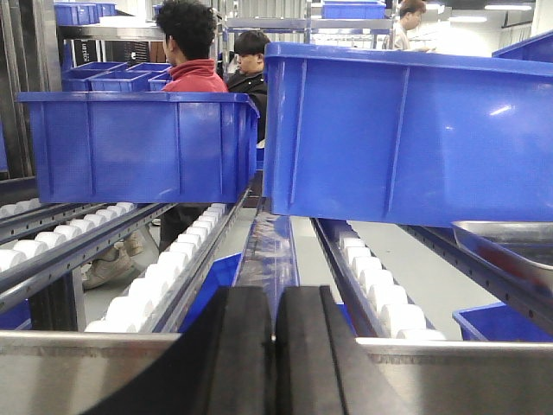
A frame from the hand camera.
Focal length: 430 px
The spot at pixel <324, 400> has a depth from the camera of 67mm.
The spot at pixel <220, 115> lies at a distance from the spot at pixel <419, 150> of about 309mm.
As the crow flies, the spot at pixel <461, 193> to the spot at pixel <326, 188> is 143mm.
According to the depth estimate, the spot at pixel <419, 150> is 450mm from the camera.
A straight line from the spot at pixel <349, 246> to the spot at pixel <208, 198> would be 326mm long.
